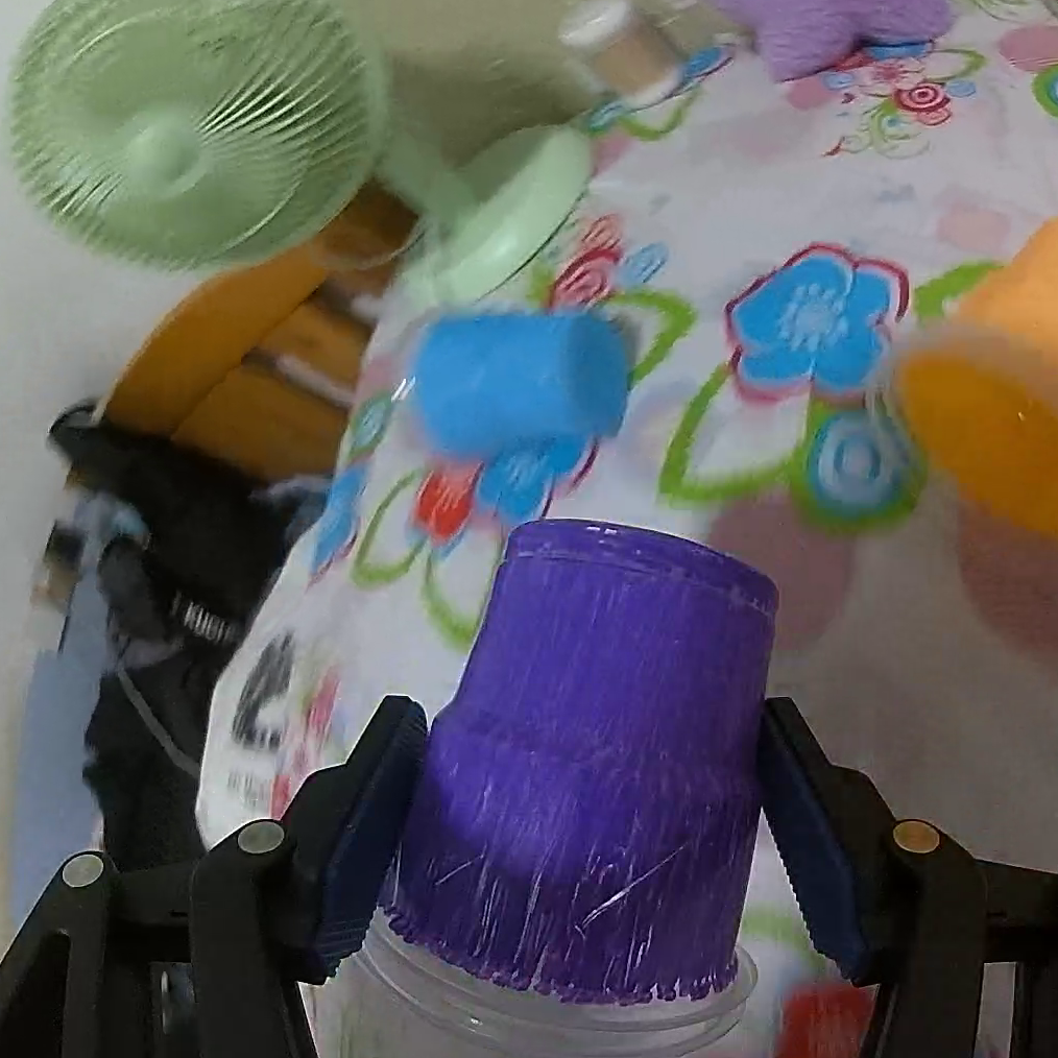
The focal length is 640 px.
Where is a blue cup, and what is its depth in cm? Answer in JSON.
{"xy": [496, 380], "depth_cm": 23.7}
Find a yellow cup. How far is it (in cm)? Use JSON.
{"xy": [1047, 451], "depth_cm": 13.4}
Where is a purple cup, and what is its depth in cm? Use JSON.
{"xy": [577, 846], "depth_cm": 8.1}
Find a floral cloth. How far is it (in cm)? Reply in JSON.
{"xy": [762, 234], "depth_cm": 25.2}
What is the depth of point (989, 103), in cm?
19.6
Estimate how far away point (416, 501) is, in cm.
33.8
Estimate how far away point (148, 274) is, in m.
0.55
